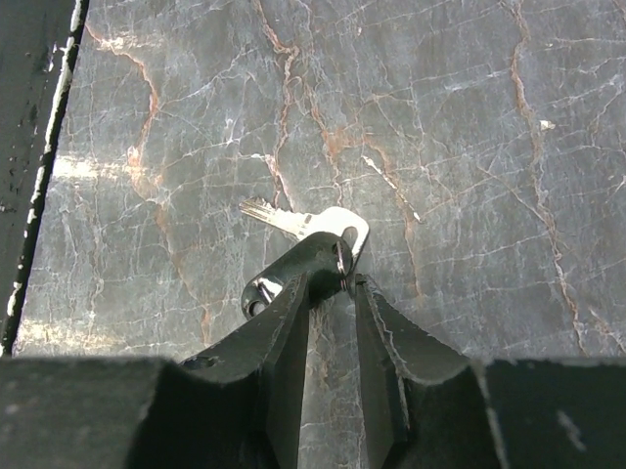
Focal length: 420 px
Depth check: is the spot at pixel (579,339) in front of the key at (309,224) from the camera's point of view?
yes
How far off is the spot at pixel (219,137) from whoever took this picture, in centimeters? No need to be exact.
18 centimeters
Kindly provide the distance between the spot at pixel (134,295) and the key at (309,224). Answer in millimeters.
81 millimeters
